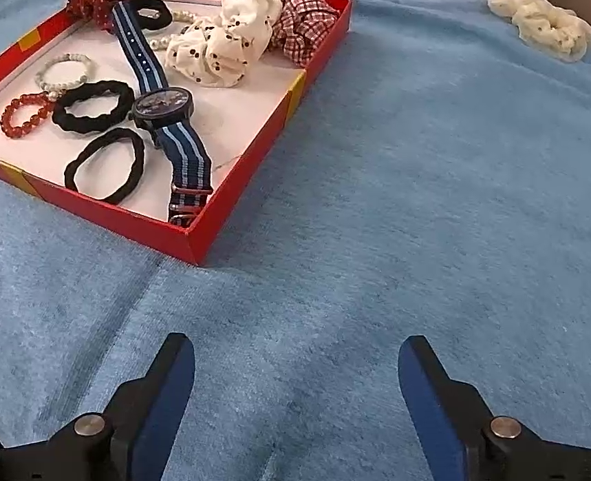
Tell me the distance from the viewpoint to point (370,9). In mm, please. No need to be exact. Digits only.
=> 354
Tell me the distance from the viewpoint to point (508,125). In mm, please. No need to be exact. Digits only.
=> 275
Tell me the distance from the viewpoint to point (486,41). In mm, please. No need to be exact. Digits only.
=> 337
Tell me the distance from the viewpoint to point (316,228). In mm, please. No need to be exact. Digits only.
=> 219
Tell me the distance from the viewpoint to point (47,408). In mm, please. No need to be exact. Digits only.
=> 163
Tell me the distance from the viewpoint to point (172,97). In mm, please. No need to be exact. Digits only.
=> 250
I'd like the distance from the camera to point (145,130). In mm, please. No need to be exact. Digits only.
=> 248
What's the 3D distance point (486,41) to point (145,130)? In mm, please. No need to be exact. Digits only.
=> 311
